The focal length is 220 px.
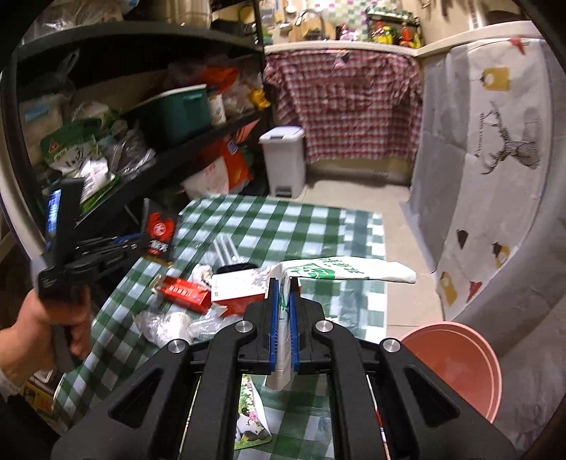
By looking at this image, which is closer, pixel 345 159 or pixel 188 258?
pixel 188 258

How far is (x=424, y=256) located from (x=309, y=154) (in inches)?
29.79

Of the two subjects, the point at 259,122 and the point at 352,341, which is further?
the point at 259,122

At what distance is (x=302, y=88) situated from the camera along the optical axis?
94.5cm

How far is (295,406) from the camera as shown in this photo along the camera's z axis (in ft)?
0.602

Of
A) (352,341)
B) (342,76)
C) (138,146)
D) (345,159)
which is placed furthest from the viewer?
(345,159)

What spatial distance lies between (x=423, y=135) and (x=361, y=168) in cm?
45.9

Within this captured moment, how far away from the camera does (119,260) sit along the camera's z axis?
17.5cm

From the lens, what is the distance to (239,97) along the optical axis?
36.31 inches

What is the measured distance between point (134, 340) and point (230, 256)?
0.754ft

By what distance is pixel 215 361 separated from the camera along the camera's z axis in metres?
0.059

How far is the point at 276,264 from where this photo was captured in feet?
1.198

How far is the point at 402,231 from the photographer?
86.4 centimetres

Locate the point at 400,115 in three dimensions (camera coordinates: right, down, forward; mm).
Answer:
(608, -603, 883)

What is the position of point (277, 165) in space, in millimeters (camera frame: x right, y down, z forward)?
(-24, -330, 1042)

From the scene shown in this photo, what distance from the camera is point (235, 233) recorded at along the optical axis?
1.449ft

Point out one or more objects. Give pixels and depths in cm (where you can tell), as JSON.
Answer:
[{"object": "red-and-white carton", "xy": [244, 288], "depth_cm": 28.1}, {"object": "crumpled clear bag", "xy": [166, 324]}, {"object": "white pedal bin", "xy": [284, 159], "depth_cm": 101.2}, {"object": "red box", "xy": [184, 293], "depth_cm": 29.5}, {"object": "pink bucket", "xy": [460, 360]}]

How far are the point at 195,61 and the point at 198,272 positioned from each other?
0.802 meters
